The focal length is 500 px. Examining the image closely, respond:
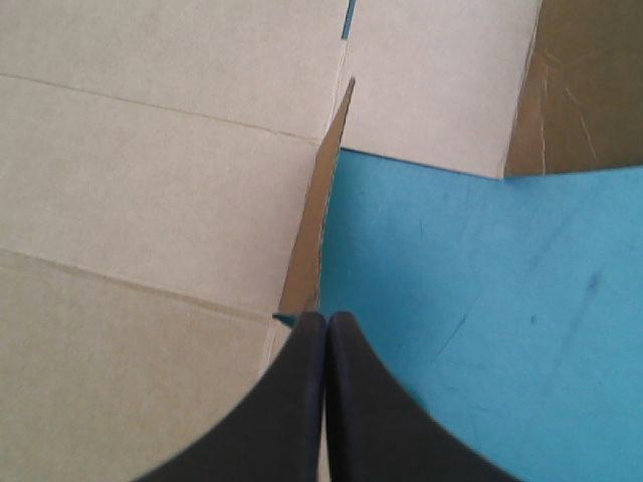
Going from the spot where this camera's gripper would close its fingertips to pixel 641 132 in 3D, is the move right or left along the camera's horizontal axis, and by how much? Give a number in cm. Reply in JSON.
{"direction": "right", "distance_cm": 12.7}

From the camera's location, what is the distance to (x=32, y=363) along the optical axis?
0.959ft

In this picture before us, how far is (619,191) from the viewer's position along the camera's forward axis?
0.891ft

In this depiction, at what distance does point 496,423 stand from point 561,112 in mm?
166

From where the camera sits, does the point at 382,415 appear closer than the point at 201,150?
Yes

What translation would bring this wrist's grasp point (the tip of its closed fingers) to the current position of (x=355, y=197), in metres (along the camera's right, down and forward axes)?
(0.019, -0.044, 0.163)

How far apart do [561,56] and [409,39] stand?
81mm

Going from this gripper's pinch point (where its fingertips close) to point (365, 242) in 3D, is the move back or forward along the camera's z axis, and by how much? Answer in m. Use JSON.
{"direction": "forward", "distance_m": 0.160}

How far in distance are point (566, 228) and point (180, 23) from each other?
0.254 meters

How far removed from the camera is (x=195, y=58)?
30.1 cm

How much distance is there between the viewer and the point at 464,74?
0.284 metres

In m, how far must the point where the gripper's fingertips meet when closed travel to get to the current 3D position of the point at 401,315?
0.163

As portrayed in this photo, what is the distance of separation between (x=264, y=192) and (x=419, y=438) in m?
0.229

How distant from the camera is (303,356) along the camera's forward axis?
0.095m

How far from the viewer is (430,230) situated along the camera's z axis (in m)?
0.280

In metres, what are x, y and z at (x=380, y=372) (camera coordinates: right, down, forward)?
(0.011, 0.028, 0.091)

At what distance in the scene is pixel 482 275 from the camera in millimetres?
275

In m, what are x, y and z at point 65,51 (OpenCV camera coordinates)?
(-0.157, -0.103, 0.310)

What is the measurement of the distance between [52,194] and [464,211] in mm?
243

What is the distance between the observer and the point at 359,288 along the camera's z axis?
0.281m

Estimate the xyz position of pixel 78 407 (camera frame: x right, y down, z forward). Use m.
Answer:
(-0.138, 0.109, 0.287)

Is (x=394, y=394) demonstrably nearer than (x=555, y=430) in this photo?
Yes

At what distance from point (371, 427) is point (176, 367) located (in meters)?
0.236

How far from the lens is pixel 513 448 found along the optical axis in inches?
10.48

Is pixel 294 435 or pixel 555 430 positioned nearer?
pixel 294 435
